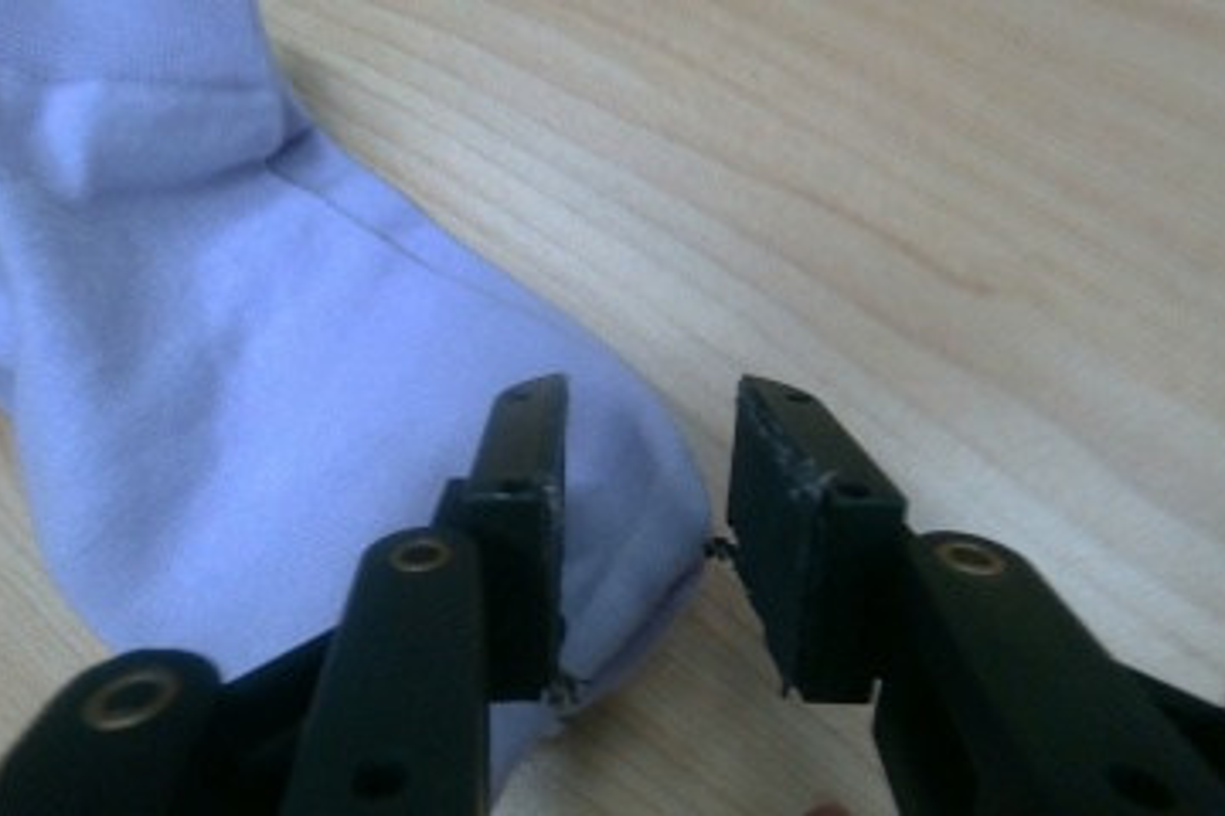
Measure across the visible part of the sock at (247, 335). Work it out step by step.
True size ~ 8.5 cm
Opposite edges: (44, 548), (387, 189)
Apparent size = sqrt((387 - 44)**2 + (548 - 189)**2) = 497 px
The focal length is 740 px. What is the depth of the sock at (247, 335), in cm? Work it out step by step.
Distance from the camera = focal length * true size / apparent size = 740 * 8.5 / 497 = 12.7 cm
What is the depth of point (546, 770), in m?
0.119
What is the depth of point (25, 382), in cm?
10.2
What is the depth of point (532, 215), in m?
0.149
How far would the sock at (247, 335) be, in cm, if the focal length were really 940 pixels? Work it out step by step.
Distance from the camera = focal length * true size / apparent size = 940 * 8.5 / 497 = 16.1 cm
